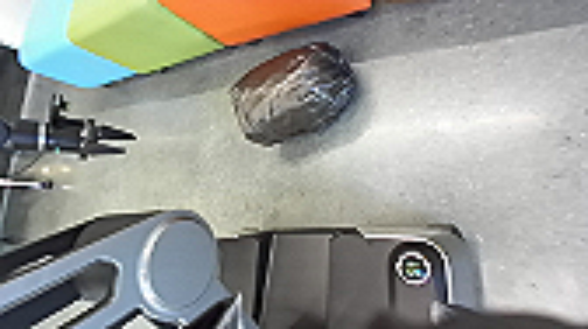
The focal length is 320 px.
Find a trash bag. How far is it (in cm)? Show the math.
Location: (295, 96)
Endpoints: (238, 122), (348, 67)
Span in pixels = sqrt((348 - 238)**2 + (122 - 67)**2) = 123 px
Physical span ~ 34.8 cm
Distance = focal length * physical span / span in pixels = 320 * 34.8 / 123 = 90.5 cm
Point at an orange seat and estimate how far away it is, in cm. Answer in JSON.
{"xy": [264, 15], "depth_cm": 98.4}
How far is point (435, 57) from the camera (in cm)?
87.1
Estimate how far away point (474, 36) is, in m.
0.828
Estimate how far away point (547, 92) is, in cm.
72.6
